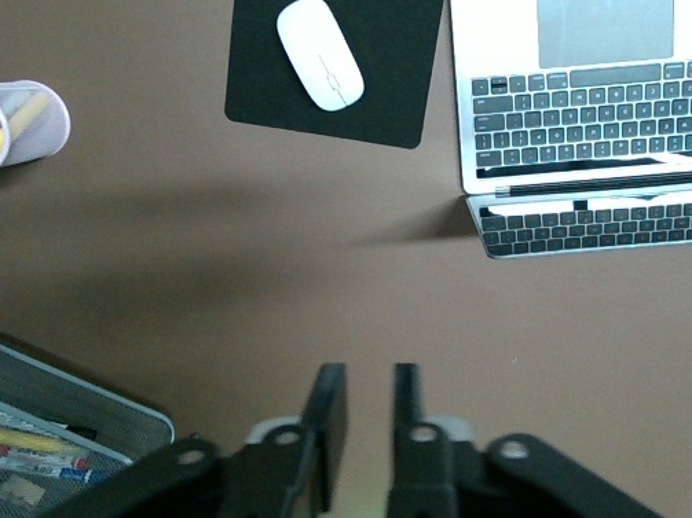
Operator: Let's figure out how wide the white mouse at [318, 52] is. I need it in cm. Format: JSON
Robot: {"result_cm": 5.7}
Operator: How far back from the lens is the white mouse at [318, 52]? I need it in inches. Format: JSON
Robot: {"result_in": 20.4}
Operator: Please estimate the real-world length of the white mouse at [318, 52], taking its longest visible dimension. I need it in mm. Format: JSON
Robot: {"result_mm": 112}
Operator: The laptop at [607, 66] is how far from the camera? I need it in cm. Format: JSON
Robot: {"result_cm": 53.5}
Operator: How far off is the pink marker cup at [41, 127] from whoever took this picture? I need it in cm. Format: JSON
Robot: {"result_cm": 52.4}
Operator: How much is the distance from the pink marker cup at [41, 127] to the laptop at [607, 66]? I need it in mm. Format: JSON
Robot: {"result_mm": 567}
